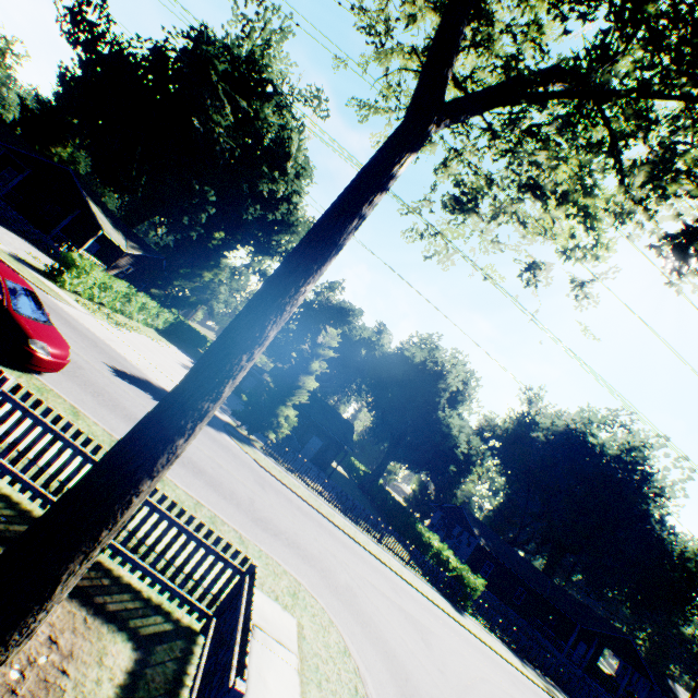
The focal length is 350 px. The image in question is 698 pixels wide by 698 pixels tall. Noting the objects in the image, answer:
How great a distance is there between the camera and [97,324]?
64.3ft

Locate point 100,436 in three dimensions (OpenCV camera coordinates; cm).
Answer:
(-620, 220, 873)

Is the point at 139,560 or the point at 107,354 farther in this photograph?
the point at 107,354

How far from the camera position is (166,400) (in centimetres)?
396

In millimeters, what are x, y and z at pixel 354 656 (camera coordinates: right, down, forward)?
(143, 7319, 8320)

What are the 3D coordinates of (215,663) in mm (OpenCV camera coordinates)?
(-1739, 4096, 4543)

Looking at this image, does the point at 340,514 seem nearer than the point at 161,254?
Yes

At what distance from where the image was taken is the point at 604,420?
58562 mm

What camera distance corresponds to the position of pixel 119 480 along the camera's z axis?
12.0 feet

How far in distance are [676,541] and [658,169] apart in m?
72.7

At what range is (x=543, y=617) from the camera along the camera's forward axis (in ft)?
128

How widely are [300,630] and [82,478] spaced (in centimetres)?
639

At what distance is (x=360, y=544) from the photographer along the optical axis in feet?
62.3

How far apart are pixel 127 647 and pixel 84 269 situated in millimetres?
23545

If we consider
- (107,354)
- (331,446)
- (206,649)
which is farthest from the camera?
(331,446)

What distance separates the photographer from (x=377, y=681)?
826cm

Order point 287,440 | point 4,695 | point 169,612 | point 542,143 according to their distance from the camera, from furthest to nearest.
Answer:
point 287,440 > point 542,143 > point 169,612 > point 4,695

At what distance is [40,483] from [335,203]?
22.2 feet

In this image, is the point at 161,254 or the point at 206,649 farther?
the point at 161,254

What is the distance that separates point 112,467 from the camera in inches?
145

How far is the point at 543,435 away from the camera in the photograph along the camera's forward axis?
218ft

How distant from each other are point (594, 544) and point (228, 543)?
6750cm

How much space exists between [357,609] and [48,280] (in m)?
23.2
